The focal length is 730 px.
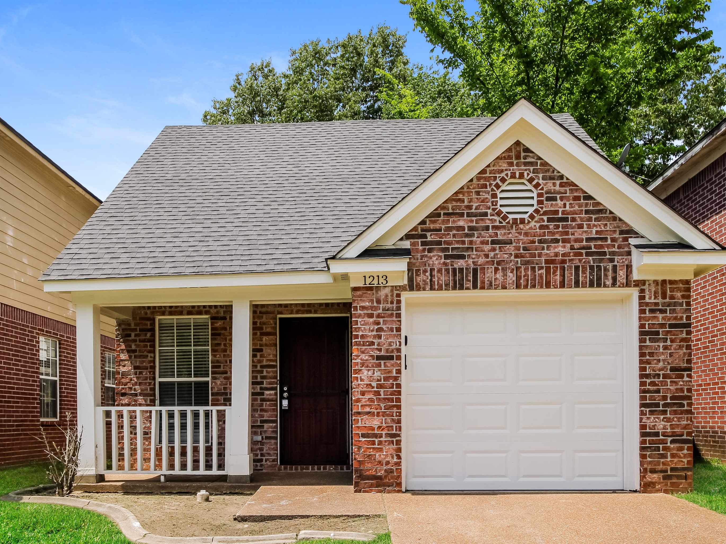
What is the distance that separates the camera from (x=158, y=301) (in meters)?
9.97

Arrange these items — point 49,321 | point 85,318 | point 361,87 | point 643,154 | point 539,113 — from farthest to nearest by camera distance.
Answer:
point 361,87, point 643,154, point 49,321, point 85,318, point 539,113

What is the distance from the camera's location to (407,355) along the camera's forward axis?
8679mm

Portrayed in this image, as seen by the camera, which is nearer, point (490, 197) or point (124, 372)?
point (490, 197)

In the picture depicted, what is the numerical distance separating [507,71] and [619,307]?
13.3m

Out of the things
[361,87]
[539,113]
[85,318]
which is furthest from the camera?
[361,87]

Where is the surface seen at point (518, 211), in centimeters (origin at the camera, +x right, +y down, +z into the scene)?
(182, -72, 857)

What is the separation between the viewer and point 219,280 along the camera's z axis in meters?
9.37

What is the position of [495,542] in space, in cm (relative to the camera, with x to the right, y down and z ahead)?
(111, 226, 611)

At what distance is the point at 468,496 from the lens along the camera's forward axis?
8.12 metres

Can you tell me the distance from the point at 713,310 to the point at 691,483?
4.94 m

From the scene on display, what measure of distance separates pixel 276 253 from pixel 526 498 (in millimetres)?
4396

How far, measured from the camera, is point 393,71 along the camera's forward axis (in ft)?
111

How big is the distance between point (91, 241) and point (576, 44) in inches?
579

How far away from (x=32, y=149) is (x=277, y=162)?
4.53 meters

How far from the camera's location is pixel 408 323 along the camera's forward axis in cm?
873

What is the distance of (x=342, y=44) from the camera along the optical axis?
35.2 metres

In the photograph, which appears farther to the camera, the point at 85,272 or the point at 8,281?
the point at 8,281

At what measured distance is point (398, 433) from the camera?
8.37 m

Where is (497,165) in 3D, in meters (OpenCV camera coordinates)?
(1.58, -1.25, 8.59)

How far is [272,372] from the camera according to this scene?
10.6 meters

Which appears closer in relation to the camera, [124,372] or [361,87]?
[124,372]

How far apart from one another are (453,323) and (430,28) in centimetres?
1464
